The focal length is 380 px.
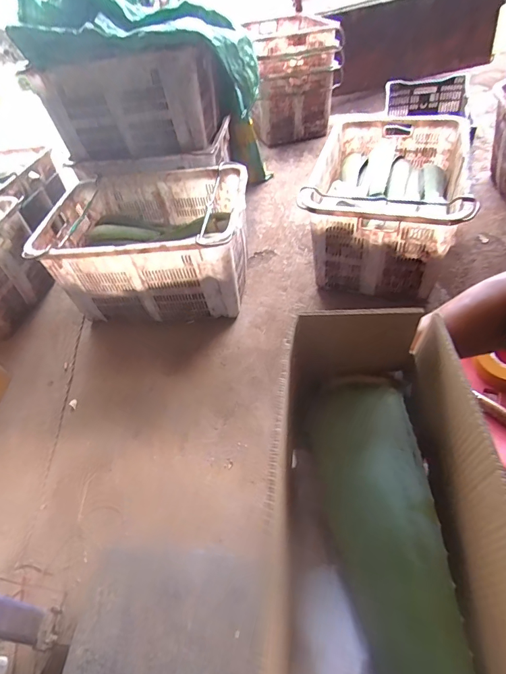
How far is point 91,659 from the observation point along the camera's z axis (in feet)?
2.306

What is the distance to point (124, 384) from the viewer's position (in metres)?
1.299

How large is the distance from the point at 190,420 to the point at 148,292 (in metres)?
0.459

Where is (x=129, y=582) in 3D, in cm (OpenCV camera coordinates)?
(-25.0, 50.0, 78.3)

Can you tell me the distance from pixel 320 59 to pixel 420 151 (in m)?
1.120

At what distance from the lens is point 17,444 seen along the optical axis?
1169mm

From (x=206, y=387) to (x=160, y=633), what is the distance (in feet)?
2.144

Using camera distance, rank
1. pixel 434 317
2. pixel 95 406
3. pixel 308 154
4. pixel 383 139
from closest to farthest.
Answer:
pixel 434 317 → pixel 95 406 → pixel 383 139 → pixel 308 154

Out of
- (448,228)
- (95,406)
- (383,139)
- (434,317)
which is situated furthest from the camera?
(383,139)

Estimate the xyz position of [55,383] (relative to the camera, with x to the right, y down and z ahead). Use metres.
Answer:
(-0.679, 0.159, 1.325)

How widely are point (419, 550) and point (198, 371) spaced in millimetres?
1007

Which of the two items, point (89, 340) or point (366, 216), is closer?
point (366, 216)

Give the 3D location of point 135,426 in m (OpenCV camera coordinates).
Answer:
(-0.359, 0.274, 1.182)

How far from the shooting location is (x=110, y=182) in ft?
4.911

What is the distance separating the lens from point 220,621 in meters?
0.723

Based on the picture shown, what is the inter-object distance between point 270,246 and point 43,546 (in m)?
1.343

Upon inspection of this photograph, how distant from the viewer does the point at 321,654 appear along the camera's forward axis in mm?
314

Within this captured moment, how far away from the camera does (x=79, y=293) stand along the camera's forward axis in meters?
1.337

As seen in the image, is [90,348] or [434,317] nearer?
[434,317]

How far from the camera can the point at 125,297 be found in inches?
52.54

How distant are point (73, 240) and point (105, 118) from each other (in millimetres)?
500

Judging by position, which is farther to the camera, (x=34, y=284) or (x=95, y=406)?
(x=34, y=284)

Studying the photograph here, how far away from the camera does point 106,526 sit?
3.137ft
